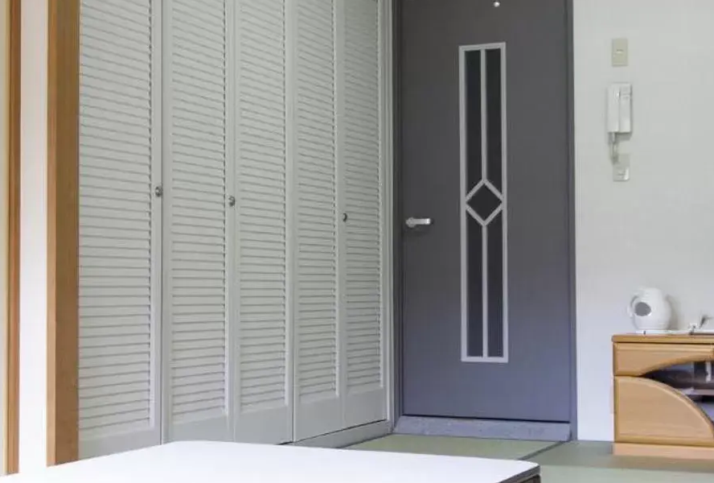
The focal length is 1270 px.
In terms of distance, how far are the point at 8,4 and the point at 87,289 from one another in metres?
0.97

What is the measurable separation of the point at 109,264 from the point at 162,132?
591 mm

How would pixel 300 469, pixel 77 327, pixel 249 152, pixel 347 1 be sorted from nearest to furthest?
pixel 300 469, pixel 77 327, pixel 249 152, pixel 347 1

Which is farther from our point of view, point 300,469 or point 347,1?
point 347,1

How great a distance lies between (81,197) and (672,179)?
10.5ft

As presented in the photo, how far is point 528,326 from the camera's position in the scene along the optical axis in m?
6.51

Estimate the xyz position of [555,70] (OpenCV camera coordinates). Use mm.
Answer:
(984, -855, 6483)

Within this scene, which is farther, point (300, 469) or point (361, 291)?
point (361, 291)

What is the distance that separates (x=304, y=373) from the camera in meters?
5.72

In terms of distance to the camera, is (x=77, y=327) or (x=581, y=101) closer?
(x=77, y=327)

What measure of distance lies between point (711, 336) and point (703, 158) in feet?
3.04

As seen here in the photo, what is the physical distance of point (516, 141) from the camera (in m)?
6.55

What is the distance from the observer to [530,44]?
6525 mm

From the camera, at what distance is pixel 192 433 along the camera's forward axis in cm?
481

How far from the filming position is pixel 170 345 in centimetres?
467

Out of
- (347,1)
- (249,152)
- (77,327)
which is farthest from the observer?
(347,1)

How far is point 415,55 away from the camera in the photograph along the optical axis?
6.73 m

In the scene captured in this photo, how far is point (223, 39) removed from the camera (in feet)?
16.7

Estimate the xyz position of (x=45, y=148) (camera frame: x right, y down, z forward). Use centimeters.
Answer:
(-97, -29, 388)

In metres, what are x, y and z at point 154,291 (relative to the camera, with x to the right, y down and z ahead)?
(-0.74, 0.18, 4.58)

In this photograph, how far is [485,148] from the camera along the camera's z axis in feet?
21.7

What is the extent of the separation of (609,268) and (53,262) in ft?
10.9

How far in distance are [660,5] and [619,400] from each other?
75.7 inches
